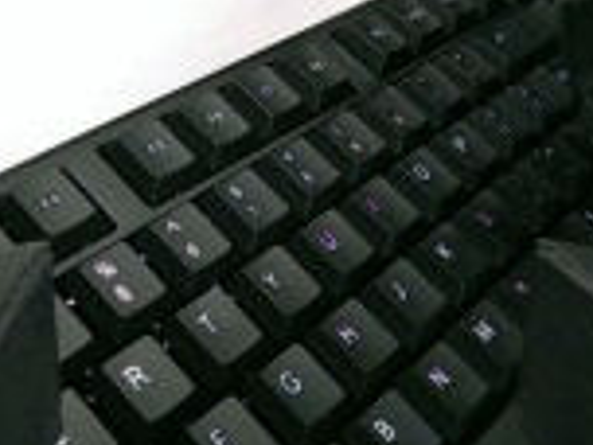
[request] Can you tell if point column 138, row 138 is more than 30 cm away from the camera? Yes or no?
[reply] No
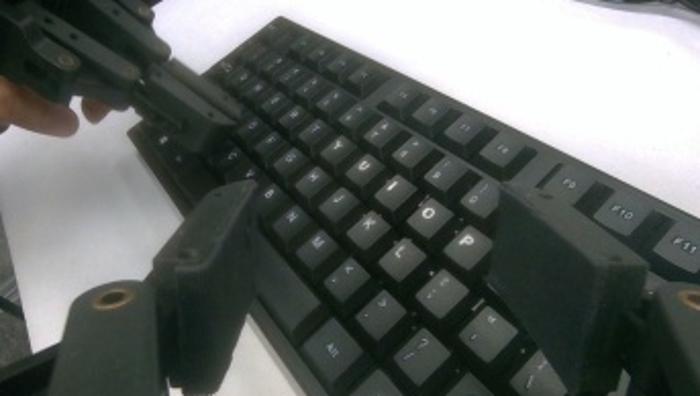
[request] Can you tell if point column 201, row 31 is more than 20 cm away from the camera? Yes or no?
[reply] Yes
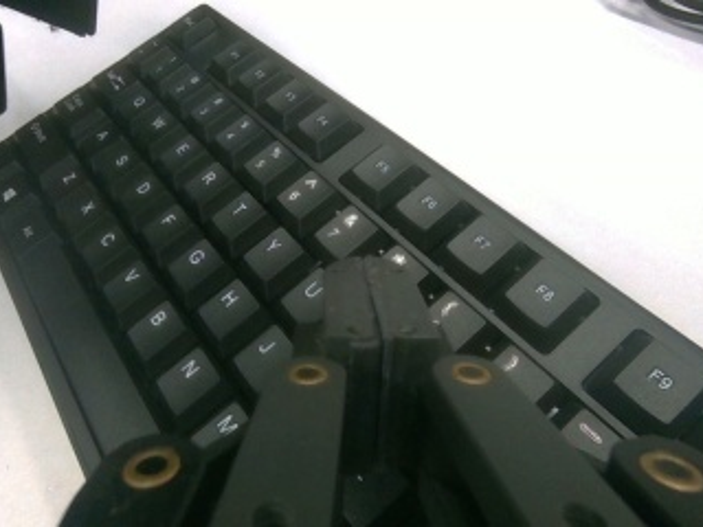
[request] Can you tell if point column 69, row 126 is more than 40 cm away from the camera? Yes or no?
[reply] No
